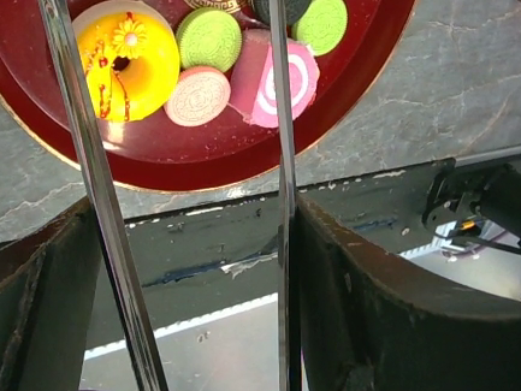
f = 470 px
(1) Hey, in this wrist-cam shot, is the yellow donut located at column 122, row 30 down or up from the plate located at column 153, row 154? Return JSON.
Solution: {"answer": "up"}
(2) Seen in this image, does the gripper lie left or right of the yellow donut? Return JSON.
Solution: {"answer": "right"}
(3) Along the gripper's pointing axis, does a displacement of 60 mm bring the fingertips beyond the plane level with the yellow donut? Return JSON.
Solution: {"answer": false}
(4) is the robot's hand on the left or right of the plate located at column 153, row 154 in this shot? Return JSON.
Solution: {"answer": "right"}
